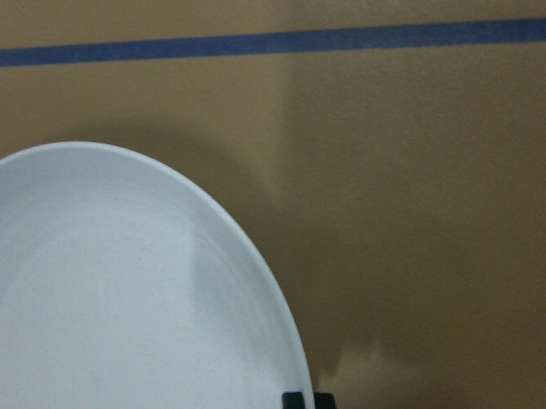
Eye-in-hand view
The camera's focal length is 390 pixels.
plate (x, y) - (128, 289)
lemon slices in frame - False.
